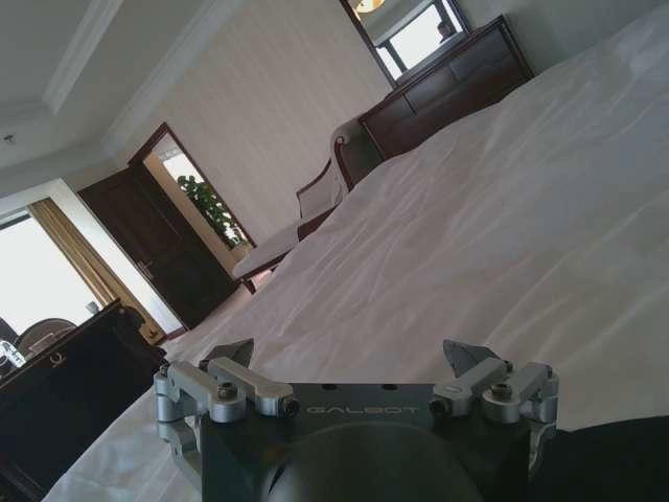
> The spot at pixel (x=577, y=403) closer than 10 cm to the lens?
Nope
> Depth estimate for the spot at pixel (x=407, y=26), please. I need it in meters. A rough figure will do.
Close to 3.09 m.
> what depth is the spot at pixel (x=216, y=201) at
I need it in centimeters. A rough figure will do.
It's about 491 cm away.
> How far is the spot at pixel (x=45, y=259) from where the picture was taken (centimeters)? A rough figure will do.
458 cm from the camera.
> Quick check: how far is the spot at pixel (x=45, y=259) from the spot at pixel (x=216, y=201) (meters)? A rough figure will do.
Just about 2.01 m.
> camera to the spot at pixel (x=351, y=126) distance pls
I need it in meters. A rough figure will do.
About 3.05 m from the camera.
